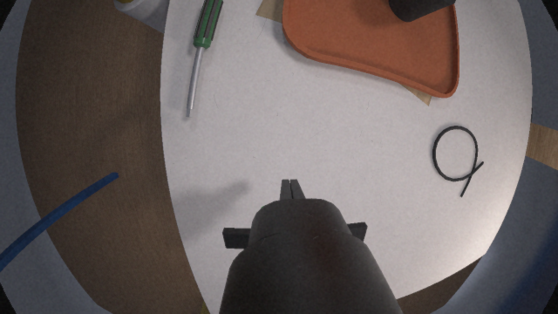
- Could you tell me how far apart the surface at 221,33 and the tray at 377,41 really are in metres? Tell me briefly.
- 0.193 m
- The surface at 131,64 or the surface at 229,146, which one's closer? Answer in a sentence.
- The surface at 229,146 is nearer.
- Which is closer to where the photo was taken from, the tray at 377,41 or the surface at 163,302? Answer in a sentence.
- The tray at 377,41 is nearer.
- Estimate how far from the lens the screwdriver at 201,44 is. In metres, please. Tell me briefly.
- About 0.168 m.
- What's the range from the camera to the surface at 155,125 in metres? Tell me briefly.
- 1.056 m or so.
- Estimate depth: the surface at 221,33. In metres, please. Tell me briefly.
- 0.183 m from the camera.
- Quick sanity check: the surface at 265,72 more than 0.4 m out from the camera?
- no
